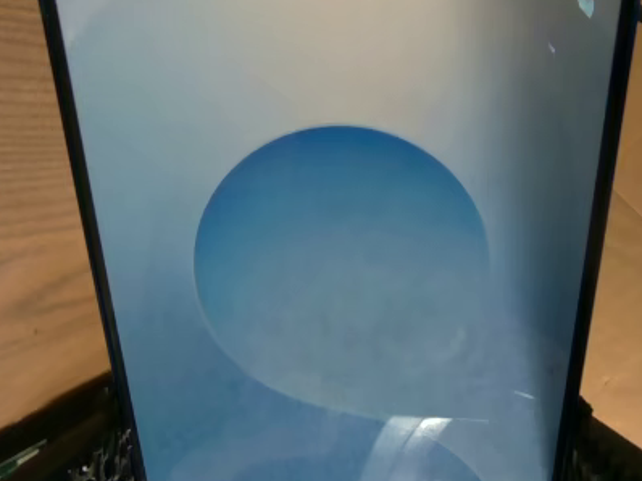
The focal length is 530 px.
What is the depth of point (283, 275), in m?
0.080
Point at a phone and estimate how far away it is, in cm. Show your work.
Position in the image: (341, 121)
Opposite edges: (91, 253), (599, 253)
Apparent size = 599 - 91 = 508 px
Real size ≈ 7.7 cm
Depth = focal length × real size / apparent size = 530 × 7.7 / 508 = 8.0 cm
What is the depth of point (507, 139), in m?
0.074
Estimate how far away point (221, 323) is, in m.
0.082
